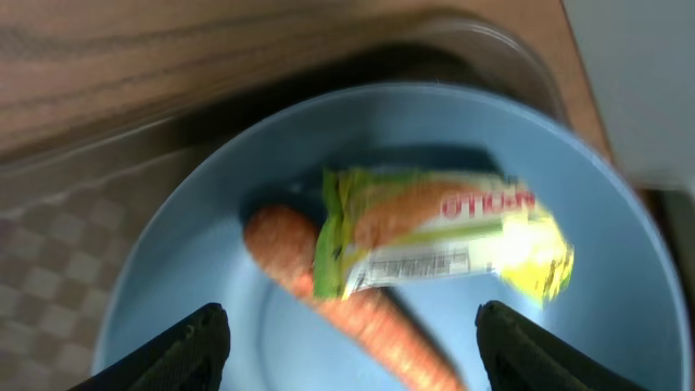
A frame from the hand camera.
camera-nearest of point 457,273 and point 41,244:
point 457,273
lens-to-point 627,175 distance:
17.8 centimeters
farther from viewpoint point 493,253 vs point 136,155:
point 136,155
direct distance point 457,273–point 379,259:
2.7 centimeters
